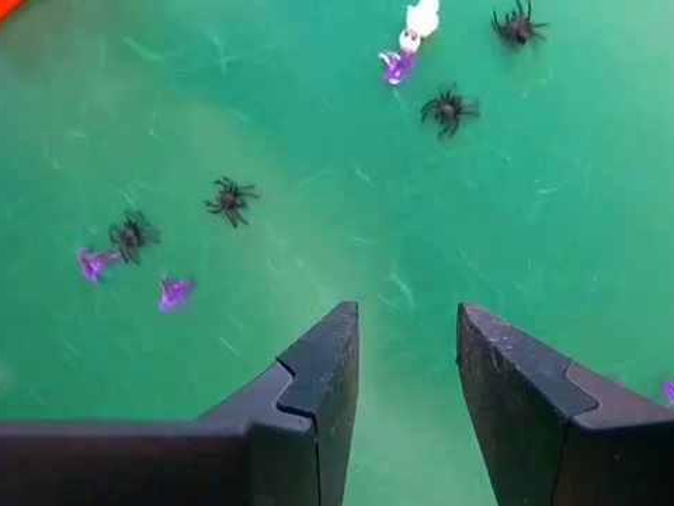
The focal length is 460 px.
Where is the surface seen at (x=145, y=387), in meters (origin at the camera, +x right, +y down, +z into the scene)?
(-0.115, 0.081, 0.286)

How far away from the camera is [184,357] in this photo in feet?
0.928

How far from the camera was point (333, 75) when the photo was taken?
284 millimetres

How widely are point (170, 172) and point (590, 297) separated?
0.262m

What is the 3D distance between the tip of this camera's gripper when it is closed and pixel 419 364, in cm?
15.2

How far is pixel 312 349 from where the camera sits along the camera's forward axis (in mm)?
80

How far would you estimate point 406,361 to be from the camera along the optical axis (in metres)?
0.253

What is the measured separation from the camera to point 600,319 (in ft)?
0.759

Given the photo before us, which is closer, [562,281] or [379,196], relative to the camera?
[562,281]

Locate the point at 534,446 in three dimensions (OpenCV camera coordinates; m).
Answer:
(0.030, 0.029, 0.066)

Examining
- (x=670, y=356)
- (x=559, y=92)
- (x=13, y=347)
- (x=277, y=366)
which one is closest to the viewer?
(x=277, y=366)

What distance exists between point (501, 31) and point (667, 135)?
4.36 inches

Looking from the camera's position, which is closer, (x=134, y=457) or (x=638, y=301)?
(x=134, y=457)

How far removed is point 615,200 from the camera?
0.777 feet

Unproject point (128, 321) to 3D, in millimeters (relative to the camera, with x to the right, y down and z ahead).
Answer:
(-129, 42, 294)

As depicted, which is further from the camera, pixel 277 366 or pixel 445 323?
pixel 445 323

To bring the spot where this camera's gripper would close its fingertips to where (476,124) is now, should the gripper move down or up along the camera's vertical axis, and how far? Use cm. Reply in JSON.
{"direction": "up", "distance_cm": 9.3}

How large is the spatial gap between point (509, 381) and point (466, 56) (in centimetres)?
24.3

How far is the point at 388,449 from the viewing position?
24.9 cm

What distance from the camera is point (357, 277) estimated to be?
10.43 inches

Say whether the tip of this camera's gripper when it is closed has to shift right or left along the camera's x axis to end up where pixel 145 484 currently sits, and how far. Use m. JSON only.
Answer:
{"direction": "left", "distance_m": 0.034}

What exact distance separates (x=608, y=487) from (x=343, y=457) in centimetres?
4.6

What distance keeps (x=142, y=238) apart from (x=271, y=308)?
0.098m

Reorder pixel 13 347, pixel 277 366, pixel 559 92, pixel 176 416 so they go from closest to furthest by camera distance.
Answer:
pixel 277 366 < pixel 559 92 < pixel 176 416 < pixel 13 347

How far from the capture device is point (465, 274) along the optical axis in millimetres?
251

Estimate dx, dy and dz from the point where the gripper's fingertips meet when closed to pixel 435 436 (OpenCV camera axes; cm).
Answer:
(3.4, 8.1, 13.6)

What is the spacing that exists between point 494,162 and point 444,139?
3.2 centimetres
